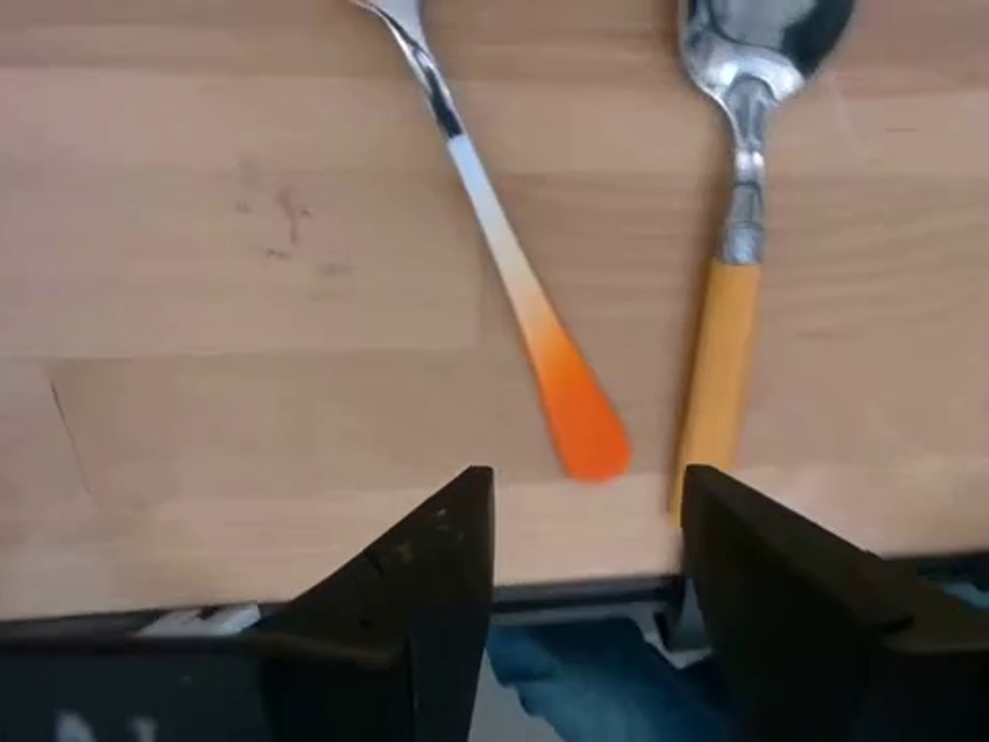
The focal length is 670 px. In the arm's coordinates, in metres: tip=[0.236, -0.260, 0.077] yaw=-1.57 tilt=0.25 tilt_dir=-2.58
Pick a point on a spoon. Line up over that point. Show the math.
Spoon: at (757, 44)
Spot straight below the gripper: (518, 269)
Offset right in the image ≈ 0.059 m
Offset up in the image ≈ 0.058 m
Image right, in the arm's axes = (cos(yaw), sin(yaw)) = (cos(-1.57), sin(-1.57)) = (0.001, -1.000)
Image up, in the arm's axes = (-sin(yaw), cos(yaw)) = (1.000, 0.001)
Move = offset right × image right + offset up × image up = 0.059 × (0.001, -1.000) + 0.058 × (1.000, 0.001) = (0.058, -0.059) m
Target = tip + move = (0.236, -0.260) + (0.058, -0.059) = (0.294, -0.319) m
Length of the move = √(0.058² + (-0.059)²) = 0.083 m
Lined up to begin with (within 0.02 m)? 0.083 ≥ 0.02, so no
